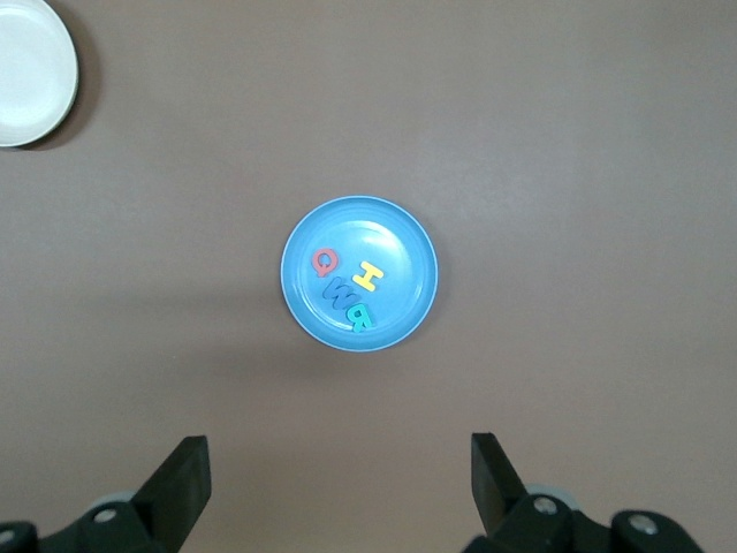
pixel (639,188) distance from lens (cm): 56.1
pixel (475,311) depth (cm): 58.5
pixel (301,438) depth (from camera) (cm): 61.2
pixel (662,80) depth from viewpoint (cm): 54.7
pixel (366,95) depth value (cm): 56.4
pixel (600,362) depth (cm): 58.5
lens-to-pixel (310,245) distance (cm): 57.7
